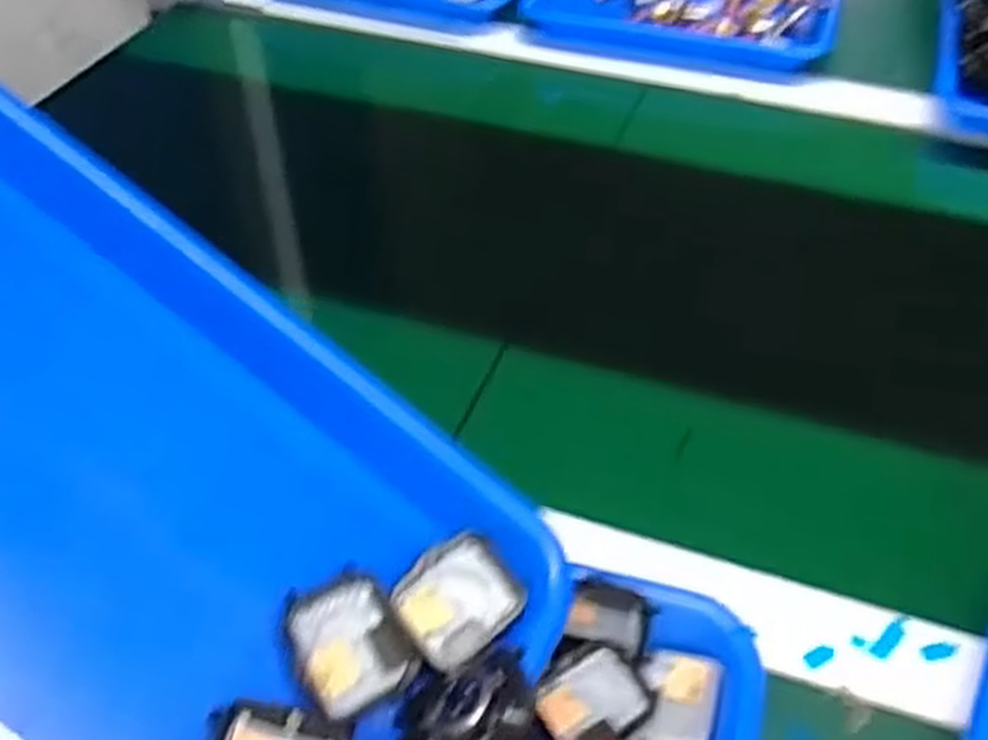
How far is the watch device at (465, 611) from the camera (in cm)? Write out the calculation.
Endpoints: (409, 637), (504, 563)
Real span ≈ 4.4 cm
Span in the image = √((504 - 409)² + (637 - 563)²) = 120 px
Focal length ≈ 990 px
Distance from the camera = focal length · real span / span in the image = 990 · 4.4 / 120 = 36.3 cm
